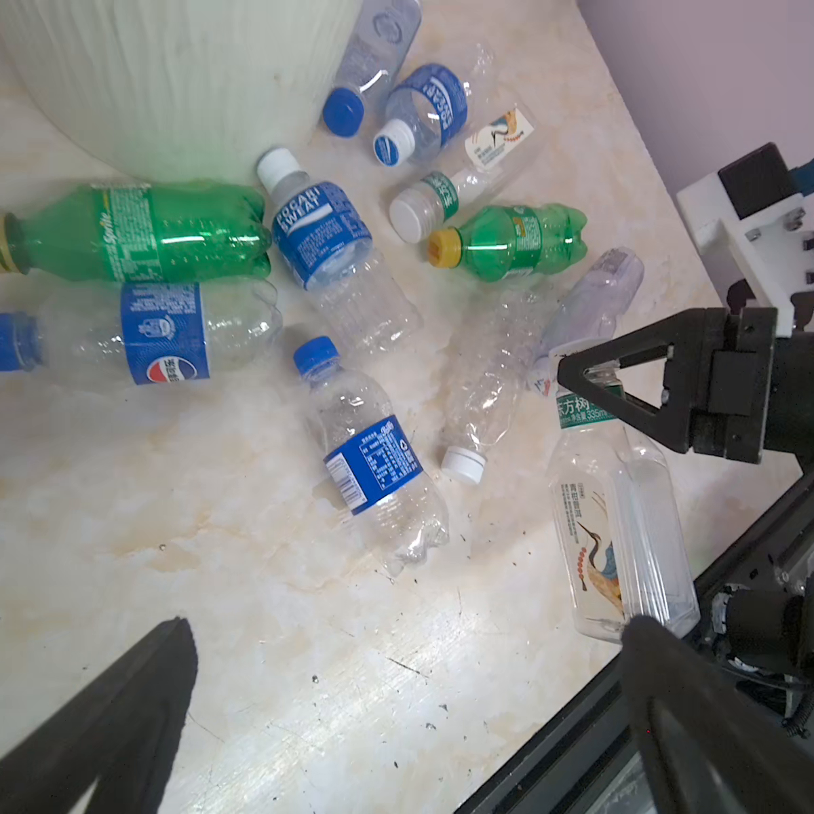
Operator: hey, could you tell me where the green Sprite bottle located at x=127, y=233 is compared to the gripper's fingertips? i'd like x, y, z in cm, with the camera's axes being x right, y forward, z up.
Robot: (-15.9, 16.8, 13.4)
